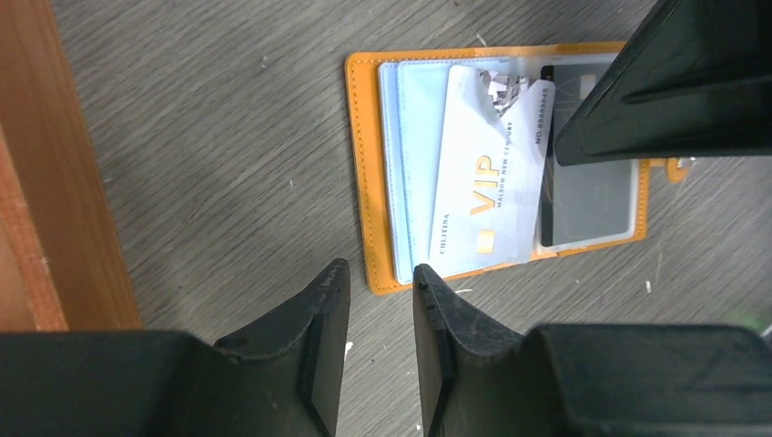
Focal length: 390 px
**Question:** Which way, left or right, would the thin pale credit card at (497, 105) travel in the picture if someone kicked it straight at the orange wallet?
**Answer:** Left

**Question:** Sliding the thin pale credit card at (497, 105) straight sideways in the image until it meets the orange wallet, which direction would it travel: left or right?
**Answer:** Left

